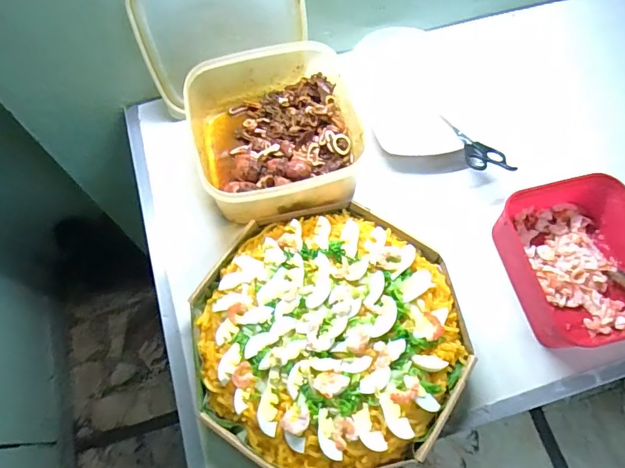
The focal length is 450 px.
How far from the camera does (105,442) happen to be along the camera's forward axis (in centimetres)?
114.5

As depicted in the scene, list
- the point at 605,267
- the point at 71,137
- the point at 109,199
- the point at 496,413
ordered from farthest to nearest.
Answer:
the point at 109,199
the point at 71,137
the point at 605,267
the point at 496,413

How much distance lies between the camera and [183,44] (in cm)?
59.0

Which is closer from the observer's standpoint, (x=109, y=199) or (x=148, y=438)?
(x=109, y=199)

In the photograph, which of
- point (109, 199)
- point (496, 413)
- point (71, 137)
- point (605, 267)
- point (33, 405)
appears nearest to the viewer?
point (496, 413)

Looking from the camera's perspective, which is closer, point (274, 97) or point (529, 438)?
point (274, 97)

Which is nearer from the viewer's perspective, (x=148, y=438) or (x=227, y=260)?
(x=227, y=260)

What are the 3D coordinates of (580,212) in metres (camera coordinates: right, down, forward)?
(0.355, -0.029, 0.603)

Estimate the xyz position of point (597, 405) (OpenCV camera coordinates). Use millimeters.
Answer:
(722, 436, 1157)

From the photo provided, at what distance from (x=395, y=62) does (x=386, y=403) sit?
1.598 ft

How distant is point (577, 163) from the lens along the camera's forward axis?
68.6 centimetres

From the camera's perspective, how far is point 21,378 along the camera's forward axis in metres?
1.081

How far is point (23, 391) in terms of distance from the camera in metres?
1.071

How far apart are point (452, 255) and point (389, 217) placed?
4.02 inches

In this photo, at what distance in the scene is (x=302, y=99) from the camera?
644 mm

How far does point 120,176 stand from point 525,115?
679 mm

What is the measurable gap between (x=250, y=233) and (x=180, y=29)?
0.273 meters

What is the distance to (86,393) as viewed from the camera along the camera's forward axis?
119.1cm

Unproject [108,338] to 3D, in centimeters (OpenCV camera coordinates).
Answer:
(-56.7, 29.2, 125.9)

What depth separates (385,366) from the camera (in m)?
0.493

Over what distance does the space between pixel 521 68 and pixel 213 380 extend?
666mm

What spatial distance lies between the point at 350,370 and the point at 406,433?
83 millimetres

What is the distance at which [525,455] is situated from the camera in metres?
1.127
